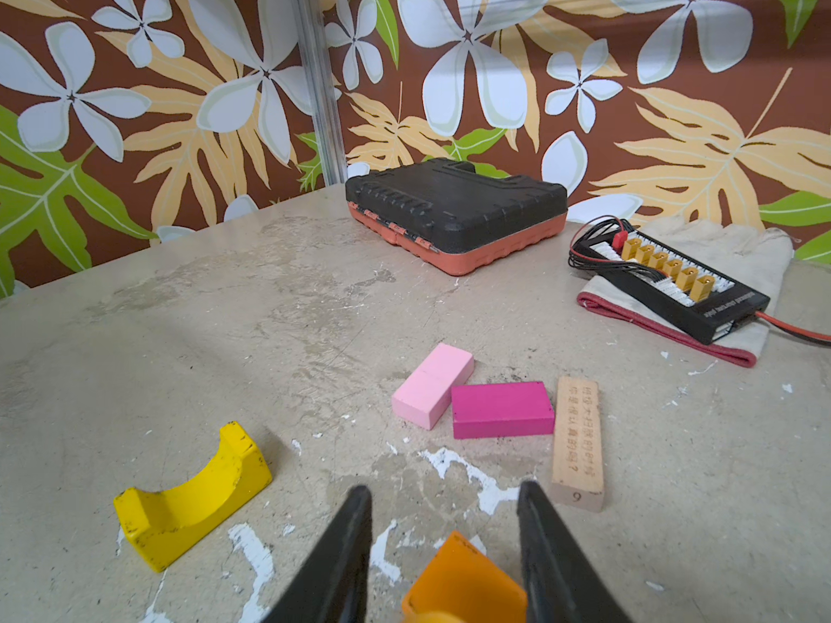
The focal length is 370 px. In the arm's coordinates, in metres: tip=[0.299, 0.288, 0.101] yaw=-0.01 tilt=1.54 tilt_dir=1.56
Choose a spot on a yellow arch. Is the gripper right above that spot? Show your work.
Yellow arch: at (192, 503)
Where the gripper would land: (444, 600)
Offset right in the image ≈ -0.129 m
Offset up in the image ≈ 0.059 m
Image right, in the arm's axes = (cos(yaw), sin(yaw)) = (cos(-0.01), sin(-0.01)) = (1.000, -0.010)
Image up, in the arm's axes = (-sin(yaw), cos(yaw)) = (0.010, 1.000)
Move = offset right × image right + offset up × image up = -0.129 × (1.000, -0.010) + 0.059 × (0.010, 1.000) = (-0.128, 0.060) m
Target = tip + move = (0.299, 0.288) + (-0.128, 0.060) = (0.171, 0.348) m
Distance to move = √((-0.128)² + 0.060²) = 0.141 m
Lined up (within 0.02 m)? 0.141 ≥ 0.02, so no
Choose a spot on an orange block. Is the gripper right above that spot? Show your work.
Orange block: at (466, 587)
Where the gripper would land: (444, 600)
Offset right in the image ≈ 0.007 m
Offset up in the image ≈ 0.003 m
Image right, in the arm's axes = (cos(yaw), sin(yaw)) = (cos(-0.01), sin(-0.01)) = (1.000, -0.010)
Image up, in the arm's axes = (-sin(yaw), cos(yaw)) = (0.010, 1.000)
Move = offset right × image right + offset up × image up = 0.007 × (1.000, -0.010) + 0.003 × (0.010, 1.000) = (0.007, 0.003) m
Target = tip + move = (0.299, 0.288) + (0.007, 0.003) = (0.306, 0.291) m
Distance to move = √(0.007² + 0.003²) = 0.008 m
Lined up (within 0.02 m)? 0.008 < 0.02, so yes
